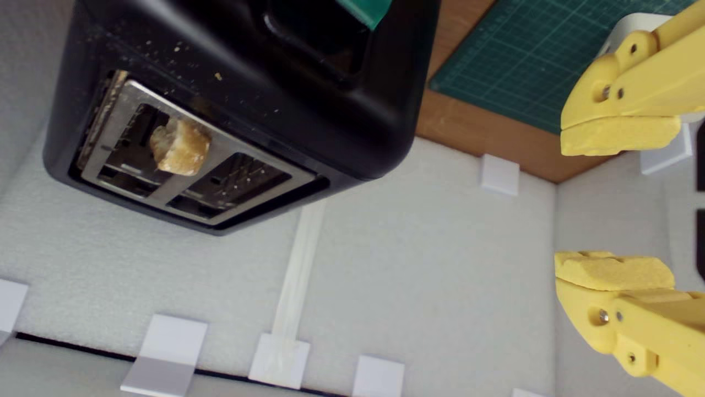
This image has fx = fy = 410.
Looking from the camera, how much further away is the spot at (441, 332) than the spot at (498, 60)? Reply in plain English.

Close to 10.3 cm.

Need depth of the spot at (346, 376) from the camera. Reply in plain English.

It's about 60.9 cm away.

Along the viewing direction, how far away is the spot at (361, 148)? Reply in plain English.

It's roughly 29.8 cm from the lens.

